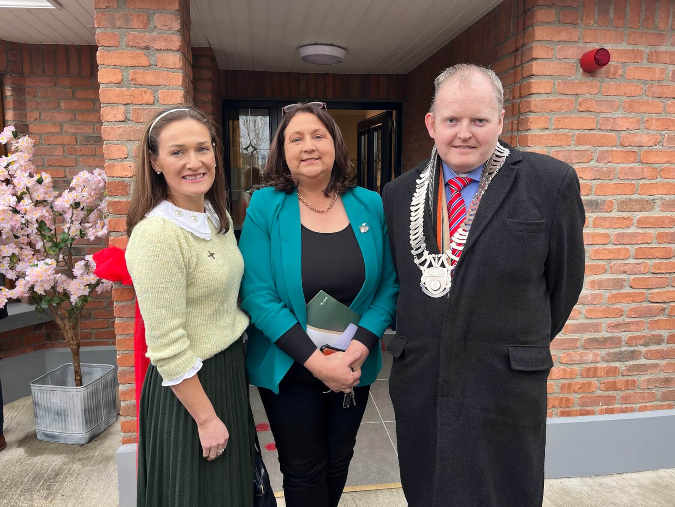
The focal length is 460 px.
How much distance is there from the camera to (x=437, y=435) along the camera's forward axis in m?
1.55

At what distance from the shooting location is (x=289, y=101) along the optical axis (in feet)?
16.9

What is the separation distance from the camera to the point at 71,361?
13.9ft

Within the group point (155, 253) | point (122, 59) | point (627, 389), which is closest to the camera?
point (155, 253)

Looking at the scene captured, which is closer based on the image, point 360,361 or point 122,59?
point 360,361

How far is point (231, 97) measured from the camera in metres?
5.04

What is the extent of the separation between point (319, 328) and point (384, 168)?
4066 mm

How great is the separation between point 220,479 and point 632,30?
309 cm

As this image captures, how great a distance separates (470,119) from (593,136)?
163cm

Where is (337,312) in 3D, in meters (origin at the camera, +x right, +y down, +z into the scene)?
(0.00, 0.23, 1.77)

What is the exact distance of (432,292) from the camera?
5.04 ft

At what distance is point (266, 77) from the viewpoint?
501cm

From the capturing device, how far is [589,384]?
283cm

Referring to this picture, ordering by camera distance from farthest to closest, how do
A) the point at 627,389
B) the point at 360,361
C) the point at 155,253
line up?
the point at 627,389, the point at 360,361, the point at 155,253

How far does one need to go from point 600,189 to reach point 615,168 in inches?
5.8

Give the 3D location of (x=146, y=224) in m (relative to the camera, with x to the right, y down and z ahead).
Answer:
(-0.59, -0.09, 1.42)

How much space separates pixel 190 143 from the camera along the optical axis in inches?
59.9

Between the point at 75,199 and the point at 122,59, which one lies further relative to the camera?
the point at 75,199

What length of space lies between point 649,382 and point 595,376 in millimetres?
391

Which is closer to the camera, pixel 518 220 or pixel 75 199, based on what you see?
pixel 518 220

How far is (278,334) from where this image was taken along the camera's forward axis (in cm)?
171

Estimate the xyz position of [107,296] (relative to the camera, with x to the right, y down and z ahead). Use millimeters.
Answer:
(-2083, 386, 4148)

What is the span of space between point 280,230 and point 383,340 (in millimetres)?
3501
